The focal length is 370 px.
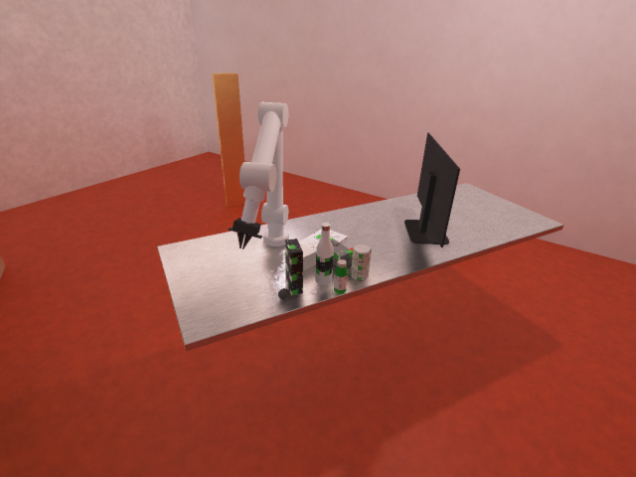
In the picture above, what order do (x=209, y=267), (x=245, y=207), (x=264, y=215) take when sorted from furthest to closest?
(x=264, y=215) > (x=209, y=267) > (x=245, y=207)

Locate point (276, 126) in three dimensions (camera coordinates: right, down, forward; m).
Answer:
(-0.144, -0.391, 1.295)

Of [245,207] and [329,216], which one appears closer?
[245,207]

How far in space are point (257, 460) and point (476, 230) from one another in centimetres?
139.1

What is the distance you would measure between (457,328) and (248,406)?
4.217 feet

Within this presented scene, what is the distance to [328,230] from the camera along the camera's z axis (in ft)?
4.092

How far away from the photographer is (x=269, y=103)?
52.98 inches

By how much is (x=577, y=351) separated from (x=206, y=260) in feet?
6.812

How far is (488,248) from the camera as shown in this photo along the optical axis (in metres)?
1.595

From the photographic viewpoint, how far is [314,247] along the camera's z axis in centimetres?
154.4

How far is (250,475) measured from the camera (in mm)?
1466

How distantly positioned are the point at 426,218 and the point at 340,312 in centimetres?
94.3

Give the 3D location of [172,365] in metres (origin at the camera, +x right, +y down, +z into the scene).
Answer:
(-0.760, 0.662, 1.933)

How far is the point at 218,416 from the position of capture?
5.521 feet

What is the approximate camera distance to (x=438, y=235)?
1486 mm

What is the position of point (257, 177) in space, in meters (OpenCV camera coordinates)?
(-0.181, -0.184, 1.113)

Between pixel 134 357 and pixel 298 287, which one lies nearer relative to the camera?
pixel 298 287

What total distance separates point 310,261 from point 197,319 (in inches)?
18.33

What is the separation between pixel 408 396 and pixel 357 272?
2.761ft

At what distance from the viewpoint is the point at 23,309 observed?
2281mm

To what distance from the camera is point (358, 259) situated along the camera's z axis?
1.321 metres

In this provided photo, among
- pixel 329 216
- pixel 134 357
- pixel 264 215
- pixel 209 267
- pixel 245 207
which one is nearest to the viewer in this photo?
pixel 245 207

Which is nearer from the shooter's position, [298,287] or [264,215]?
[298,287]
